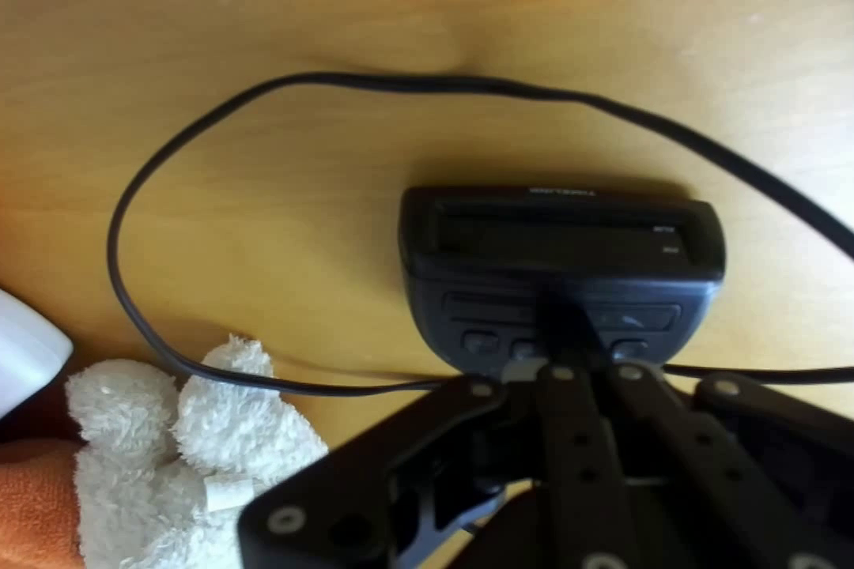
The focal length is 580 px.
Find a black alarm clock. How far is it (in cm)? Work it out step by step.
Location: (575, 236)
Edge pixels: (404, 280), (723, 280)
Size in the image = 723 - 404 = 319 px
Actual size ≈ 9.2 cm
Distance from the camera = focal length · actual size / size in the image = 580 · 9.2 / 319 = 16.7 cm
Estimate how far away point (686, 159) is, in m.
0.187
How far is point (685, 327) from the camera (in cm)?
17.5
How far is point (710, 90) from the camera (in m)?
0.173
